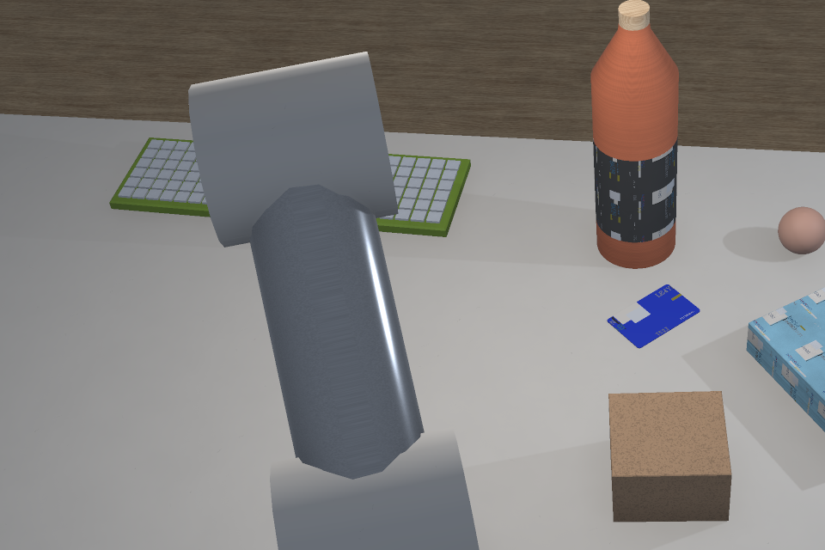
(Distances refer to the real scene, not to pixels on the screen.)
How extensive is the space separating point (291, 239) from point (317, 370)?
0.071 metres

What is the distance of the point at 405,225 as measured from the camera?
5.070 ft

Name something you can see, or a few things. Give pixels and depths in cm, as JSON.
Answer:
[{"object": "box", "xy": [669, 457], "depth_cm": 119.0}, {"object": "bottle", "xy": [635, 143], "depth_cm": 134.4}]

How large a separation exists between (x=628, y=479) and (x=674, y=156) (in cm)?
37.4

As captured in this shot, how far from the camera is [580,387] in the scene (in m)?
1.355

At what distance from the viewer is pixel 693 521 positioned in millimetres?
1221

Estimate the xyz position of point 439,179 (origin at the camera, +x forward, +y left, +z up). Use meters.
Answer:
(1.597, -0.033, 0.116)

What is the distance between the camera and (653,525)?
1.225m

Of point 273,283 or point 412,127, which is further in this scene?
point 412,127

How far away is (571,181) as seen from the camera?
1.585 meters

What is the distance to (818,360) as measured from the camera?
128.6 centimetres

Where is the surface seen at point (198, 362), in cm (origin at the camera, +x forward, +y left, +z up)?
(144.7, 23.4, -9.6)

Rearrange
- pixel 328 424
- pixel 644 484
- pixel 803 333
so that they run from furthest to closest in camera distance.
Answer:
1. pixel 803 333
2. pixel 644 484
3. pixel 328 424

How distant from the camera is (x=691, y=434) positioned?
1.206m

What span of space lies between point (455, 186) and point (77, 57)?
2.009 metres

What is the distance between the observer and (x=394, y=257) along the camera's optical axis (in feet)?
5.016

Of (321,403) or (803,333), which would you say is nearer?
(321,403)

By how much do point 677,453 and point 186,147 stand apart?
80.4 cm
